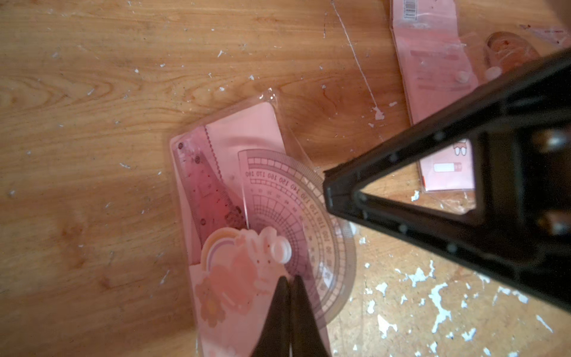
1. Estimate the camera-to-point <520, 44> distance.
Point <520, 44> sits about 0.256 meters away.
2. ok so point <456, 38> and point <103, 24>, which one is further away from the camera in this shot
Probably point <456, 38>.
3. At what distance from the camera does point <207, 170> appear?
I'd say 0.147 meters.
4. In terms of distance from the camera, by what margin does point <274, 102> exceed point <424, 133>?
Point <274, 102> is farther by 0.101 meters.
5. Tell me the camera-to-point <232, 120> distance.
Maybe 0.158 meters.
